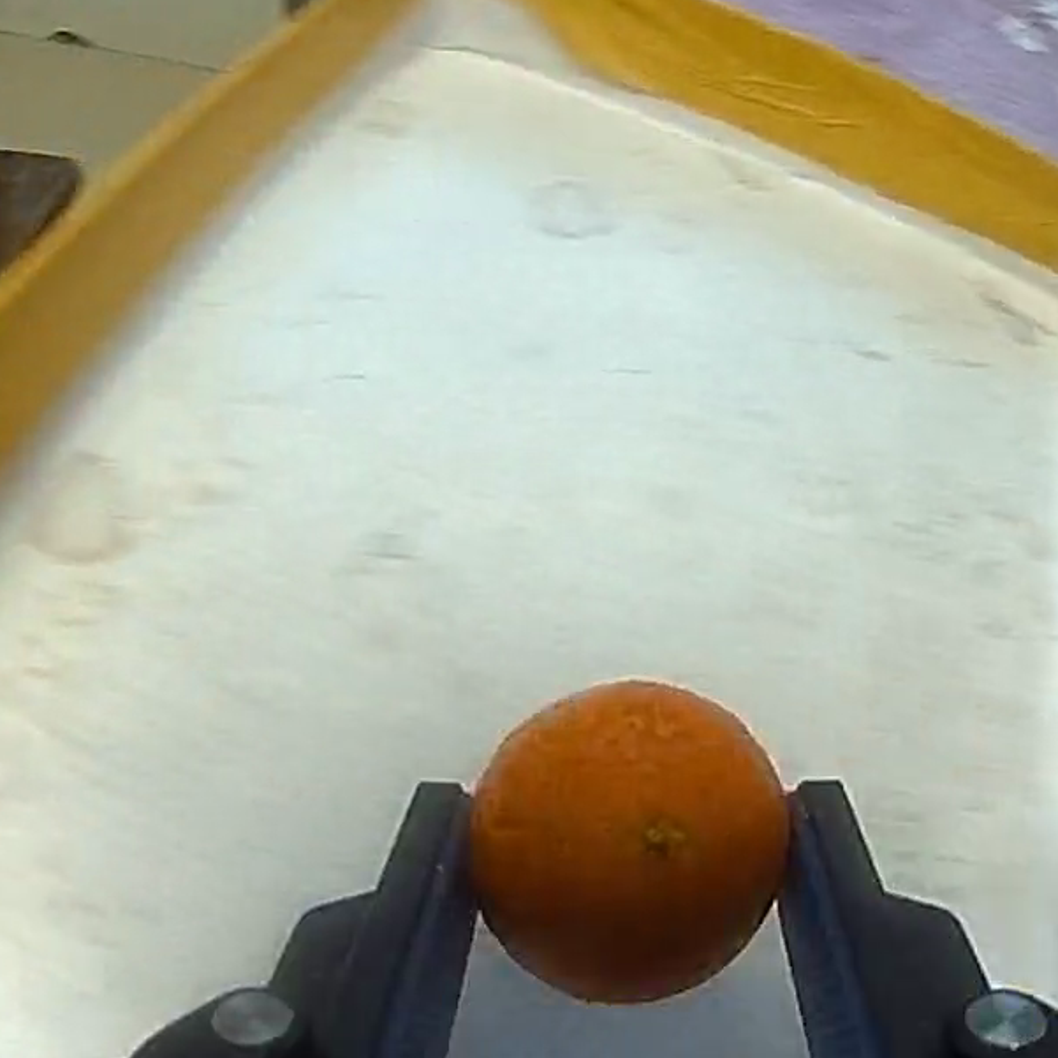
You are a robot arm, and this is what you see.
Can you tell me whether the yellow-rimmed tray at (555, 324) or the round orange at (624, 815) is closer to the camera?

round orange

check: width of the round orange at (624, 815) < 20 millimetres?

no

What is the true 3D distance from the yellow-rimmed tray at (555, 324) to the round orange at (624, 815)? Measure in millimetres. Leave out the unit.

162

